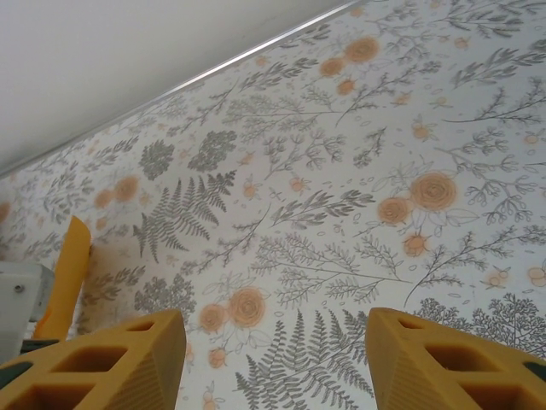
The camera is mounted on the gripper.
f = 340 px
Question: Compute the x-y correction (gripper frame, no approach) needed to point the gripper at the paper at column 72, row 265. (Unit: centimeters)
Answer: It's 23.9 cm to the left and 16.8 cm down in the gripper's frame.

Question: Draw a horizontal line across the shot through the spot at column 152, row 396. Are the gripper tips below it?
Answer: No.

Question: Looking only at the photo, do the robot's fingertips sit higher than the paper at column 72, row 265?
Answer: No.

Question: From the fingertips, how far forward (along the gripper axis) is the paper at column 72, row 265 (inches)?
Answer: Roughly 10.0 in.

